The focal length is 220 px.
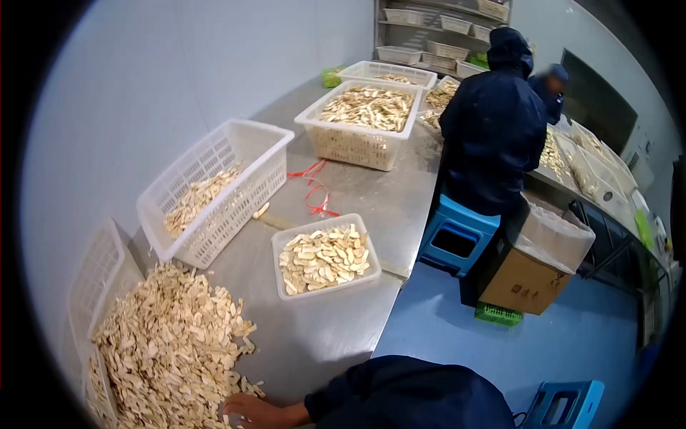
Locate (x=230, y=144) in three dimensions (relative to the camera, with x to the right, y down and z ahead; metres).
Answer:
(-0.547, -0.296, 0.821)

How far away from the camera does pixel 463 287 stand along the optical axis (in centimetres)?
122.7

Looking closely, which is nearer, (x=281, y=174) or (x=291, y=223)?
(x=291, y=223)

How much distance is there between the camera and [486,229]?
94.6 cm

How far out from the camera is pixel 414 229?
65.2 centimetres

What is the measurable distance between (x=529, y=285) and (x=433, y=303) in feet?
2.02

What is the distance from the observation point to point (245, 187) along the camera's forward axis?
0.57 metres

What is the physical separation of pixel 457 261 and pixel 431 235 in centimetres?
25.3

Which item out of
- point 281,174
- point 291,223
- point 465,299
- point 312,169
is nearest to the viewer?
point 291,223

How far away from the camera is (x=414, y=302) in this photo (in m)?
1.22

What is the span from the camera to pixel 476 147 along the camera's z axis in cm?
76.6

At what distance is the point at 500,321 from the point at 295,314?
131.4cm

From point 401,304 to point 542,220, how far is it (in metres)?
0.92

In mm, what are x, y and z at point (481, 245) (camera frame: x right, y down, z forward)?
(684, 179, 1036)

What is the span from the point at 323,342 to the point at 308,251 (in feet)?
0.75

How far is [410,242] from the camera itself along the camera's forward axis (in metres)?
0.62

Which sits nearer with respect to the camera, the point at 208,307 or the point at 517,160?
the point at 208,307

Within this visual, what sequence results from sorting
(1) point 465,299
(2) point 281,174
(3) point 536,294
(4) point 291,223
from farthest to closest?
(1) point 465,299 > (3) point 536,294 > (2) point 281,174 > (4) point 291,223

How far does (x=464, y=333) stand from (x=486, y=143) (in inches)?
42.37

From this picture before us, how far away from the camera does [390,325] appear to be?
112.5 centimetres

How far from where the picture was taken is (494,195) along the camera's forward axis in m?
0.84

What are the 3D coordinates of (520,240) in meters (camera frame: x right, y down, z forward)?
(0.799, 0.136, 0.825)

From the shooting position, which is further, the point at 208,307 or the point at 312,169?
the point at 312,169
